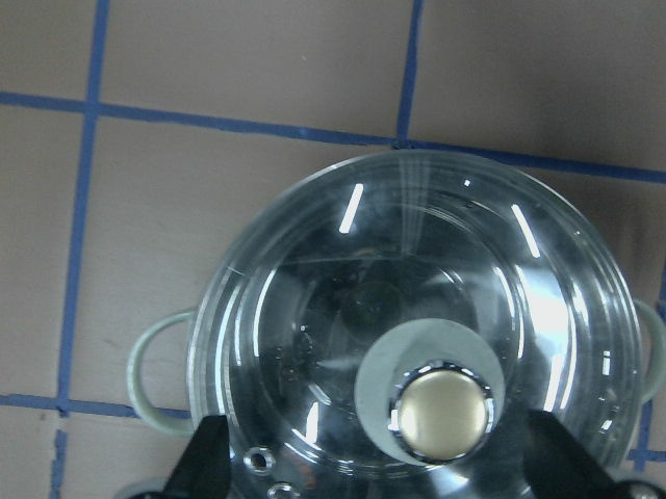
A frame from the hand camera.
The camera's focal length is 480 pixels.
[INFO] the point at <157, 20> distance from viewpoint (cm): 37.3
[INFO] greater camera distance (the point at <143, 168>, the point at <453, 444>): point at <143, 168>
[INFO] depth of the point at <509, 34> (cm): 38.5
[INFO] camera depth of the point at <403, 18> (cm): 38.0
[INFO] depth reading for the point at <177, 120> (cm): 37.8
